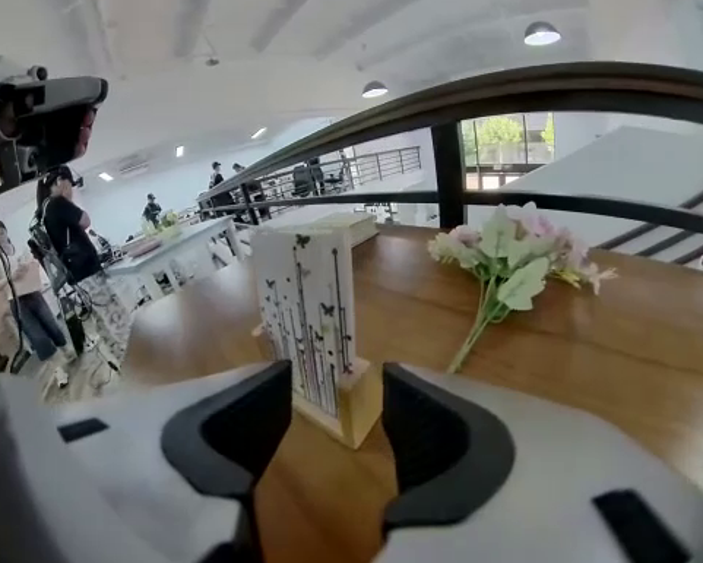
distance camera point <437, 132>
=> 0.39 metres
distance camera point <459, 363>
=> 0.17 metres
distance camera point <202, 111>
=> 2.80 metres
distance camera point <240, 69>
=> 2.75 metres
